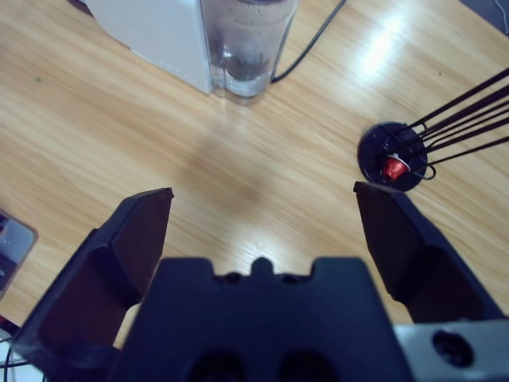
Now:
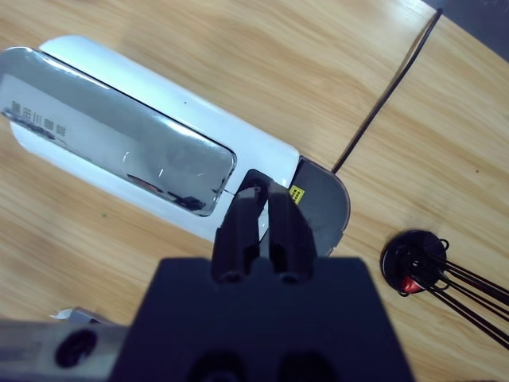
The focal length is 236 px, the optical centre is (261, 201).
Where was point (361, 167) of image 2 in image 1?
[328, 54]
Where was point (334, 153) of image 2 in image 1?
[301, 39]
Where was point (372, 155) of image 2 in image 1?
[339, 46]
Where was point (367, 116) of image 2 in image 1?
[331, 12]
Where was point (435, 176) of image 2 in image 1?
[401, 72]
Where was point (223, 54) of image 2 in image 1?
out of view
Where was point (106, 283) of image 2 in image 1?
[17, 161]
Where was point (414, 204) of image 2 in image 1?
[386, 98]
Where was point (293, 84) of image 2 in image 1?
out of view
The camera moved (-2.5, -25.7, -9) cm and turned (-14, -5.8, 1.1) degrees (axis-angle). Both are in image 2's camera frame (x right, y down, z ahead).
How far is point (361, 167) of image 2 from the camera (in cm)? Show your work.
Same point in image 1: (328, 54)
Lens distortion: small
Corrected for the turn = (328, 54) rotated by (14, 5.8, -1.1) degrees = (369, -54)
Shift in y = -54 - 167 = -221 px
Pixels from centre = -54 - 201 = -255 px
Depth = (focal length · move down - pixels from centre · move ahead) / shift = (236 · (-25.7) - (-255) · (-9)) / (-221) = (-6065.2 - 2295) / (-221) = -8360.2 / (-221) = 37.8 cm
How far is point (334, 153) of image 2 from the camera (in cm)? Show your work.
Same point in image 1: (301, 39)
Lens distortion: small
Corrected for the turn = (301, 39) rotated by (14, 5.8, -1.1) degrees = (335, -73)
Shift in y = -73 - 153 = -226 px
Pixels from centre = -73 - 201 = -274 px
Depth = (focal length · move down - pixels from centre · move ahead) / shift = (236 · (-25.7) - (-274) · (-9)) / (-226) = (-6065.2 - 2466) / (-226) = -8531.2 / (-226) = 37.7 cm
